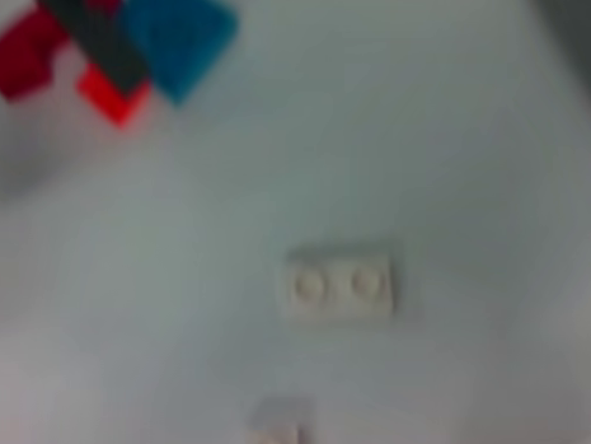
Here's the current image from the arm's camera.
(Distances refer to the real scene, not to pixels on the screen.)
The segment joining pixel (559,247) and pixel (193,12) has a length of thirteen centimetres.
Measured from the camera, pixel (259,122) is twenty-four centimetres away.
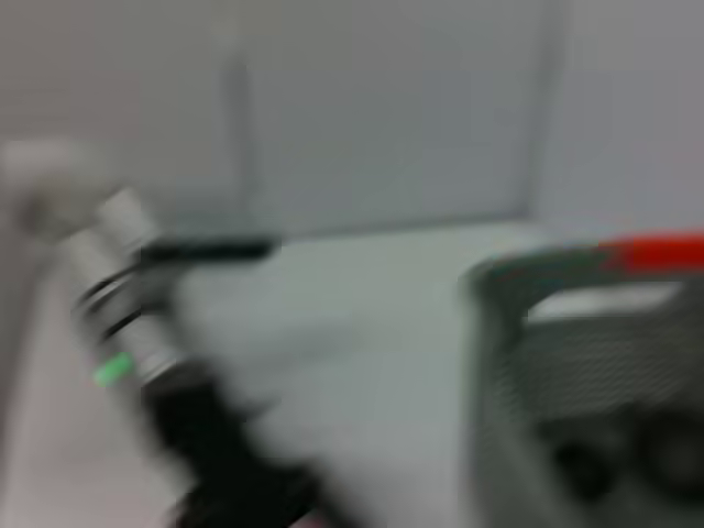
The segment joining pixel (211,293) and pixel (476,295) has a length of thirty-eight centimetres.
Measured from the camera, pixel (95,35) is sixty-four centimetres away.
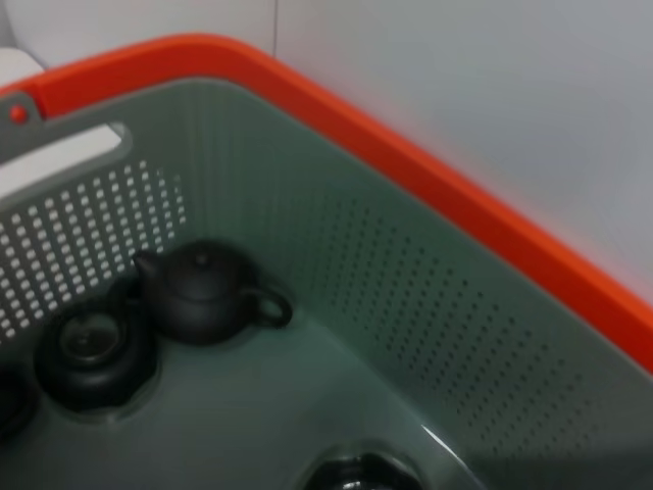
The segment joining pixel (565,16) and pixel (44,238) has a length of thirty-one centimetres.
Measured from the camera, pixel (223,121) is thirty-nine centimetres away.
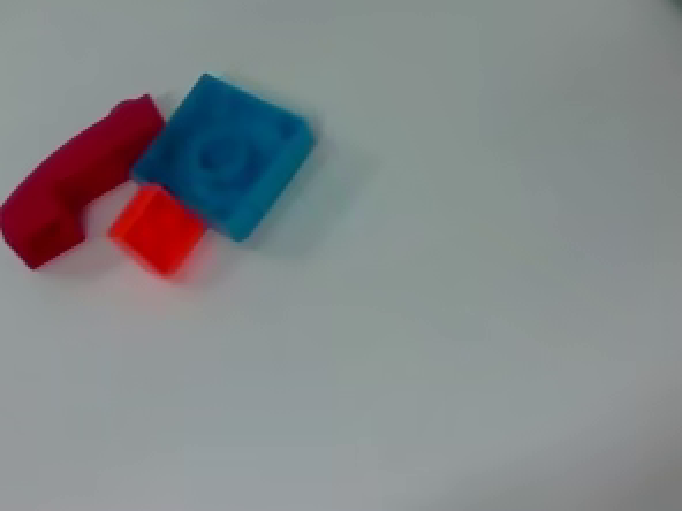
The segment joining pixel (42,84) and pixel (40,502) has a length of twelve centimetres.
Measured from the camera, pixel (680,284) is thirty centimetres away.
